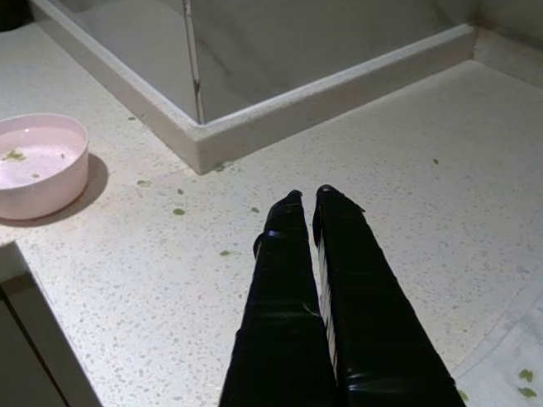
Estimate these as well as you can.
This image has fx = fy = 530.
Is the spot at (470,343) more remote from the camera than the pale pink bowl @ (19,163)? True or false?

false

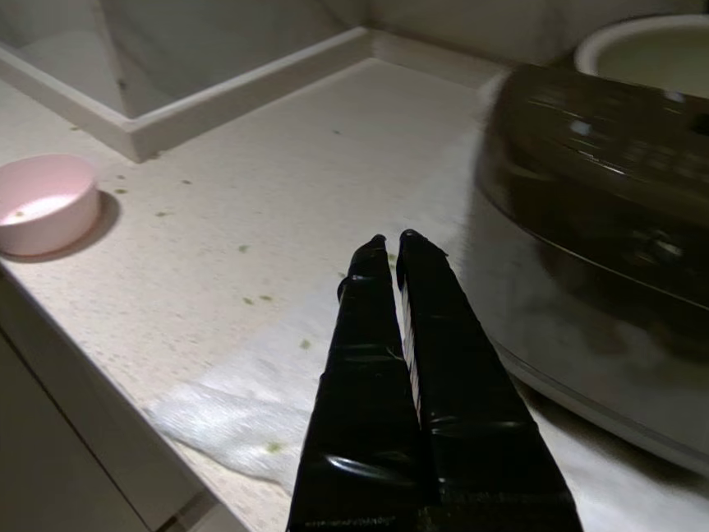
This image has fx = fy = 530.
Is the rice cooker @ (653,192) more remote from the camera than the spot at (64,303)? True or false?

false

